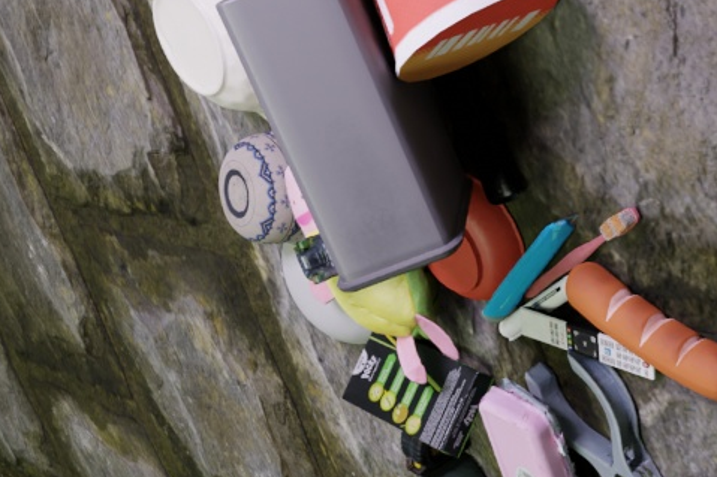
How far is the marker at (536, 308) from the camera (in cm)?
113.0
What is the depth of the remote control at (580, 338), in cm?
109.4
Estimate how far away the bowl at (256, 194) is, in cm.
132.3
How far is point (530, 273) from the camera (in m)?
1.101
